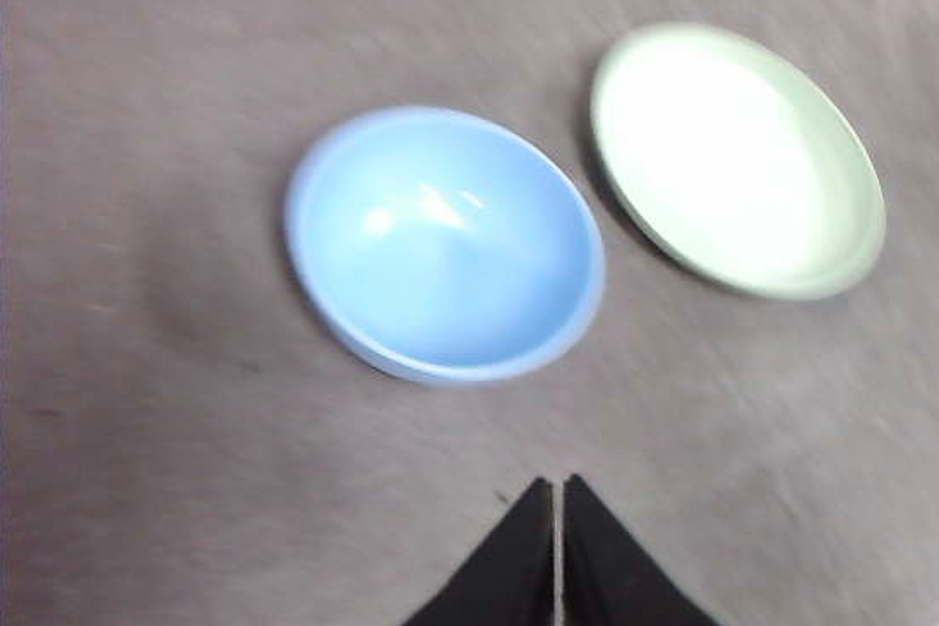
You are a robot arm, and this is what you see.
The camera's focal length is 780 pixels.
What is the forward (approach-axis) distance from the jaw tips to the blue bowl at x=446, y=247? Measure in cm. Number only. 26.9
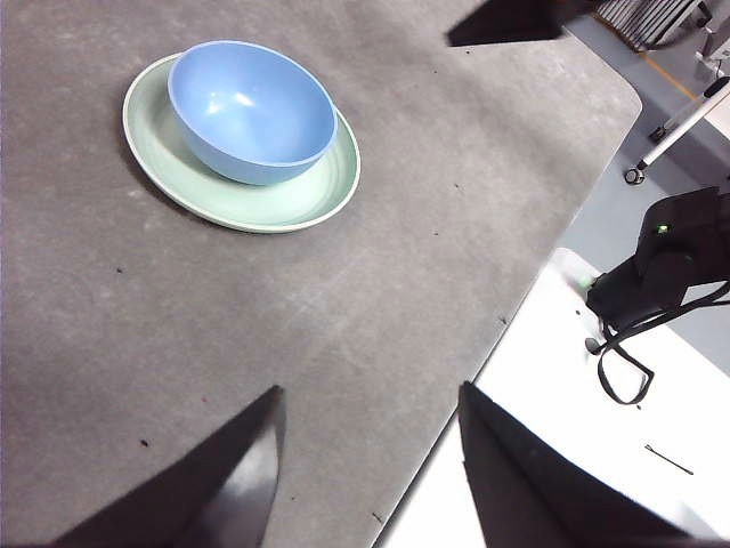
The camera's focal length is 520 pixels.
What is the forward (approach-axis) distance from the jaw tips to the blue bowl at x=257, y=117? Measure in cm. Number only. 39.7
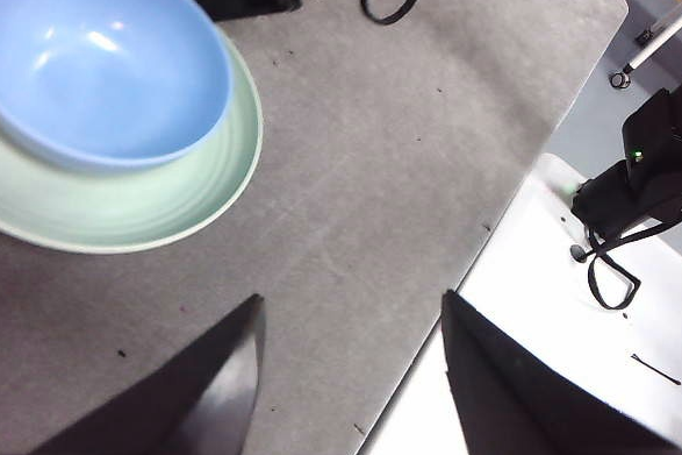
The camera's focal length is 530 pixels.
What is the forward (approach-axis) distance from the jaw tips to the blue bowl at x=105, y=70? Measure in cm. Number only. 25.0
